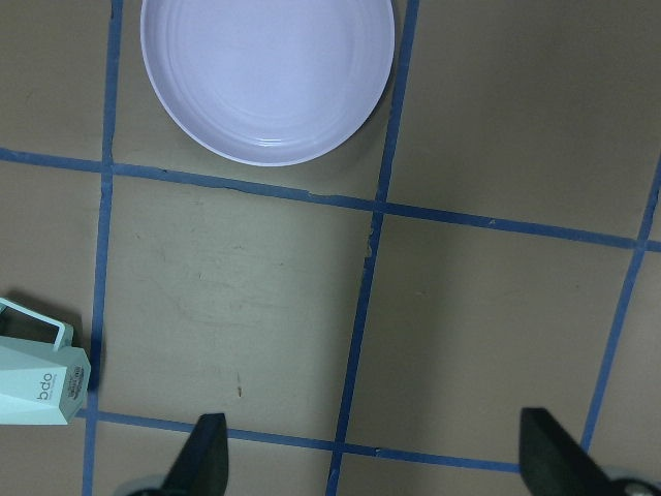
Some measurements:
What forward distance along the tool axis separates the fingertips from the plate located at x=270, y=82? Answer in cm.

26.3 centimetres

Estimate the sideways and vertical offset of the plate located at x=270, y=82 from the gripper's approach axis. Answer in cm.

6.8 centimetres to the left; 17.0 centimetres up

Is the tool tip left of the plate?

No

